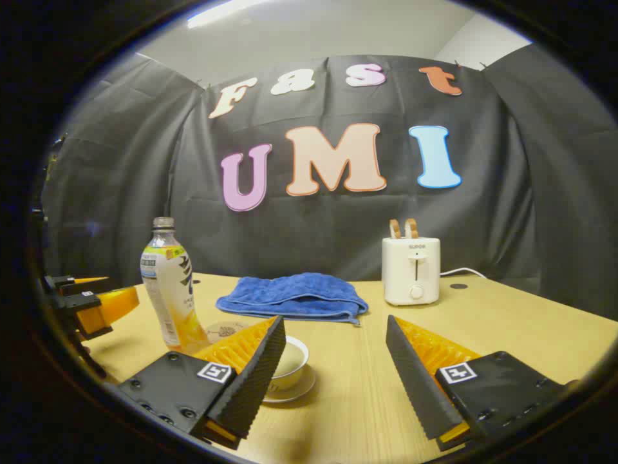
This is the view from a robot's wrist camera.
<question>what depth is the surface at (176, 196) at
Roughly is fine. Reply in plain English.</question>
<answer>It's roughly 39 in from the lens.</answer>
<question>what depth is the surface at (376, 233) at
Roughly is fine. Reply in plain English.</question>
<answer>Its depth is about 29 in.</answer>
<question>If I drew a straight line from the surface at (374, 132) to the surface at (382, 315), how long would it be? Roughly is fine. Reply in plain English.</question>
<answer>30 in or so.</answer>
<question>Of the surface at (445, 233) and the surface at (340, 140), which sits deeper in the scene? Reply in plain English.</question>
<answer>The farther one is the surface at (340, 140).</answer>
